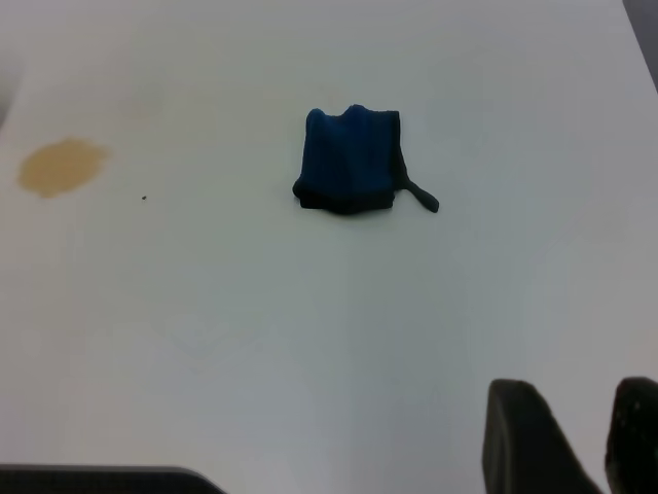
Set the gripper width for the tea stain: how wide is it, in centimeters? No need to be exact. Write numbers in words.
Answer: nine centimetres
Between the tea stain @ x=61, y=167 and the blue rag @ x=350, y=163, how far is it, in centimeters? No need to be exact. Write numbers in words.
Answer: twenty-eight centimetres
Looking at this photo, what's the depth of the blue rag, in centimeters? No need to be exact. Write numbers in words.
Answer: fifty-nine centimetres
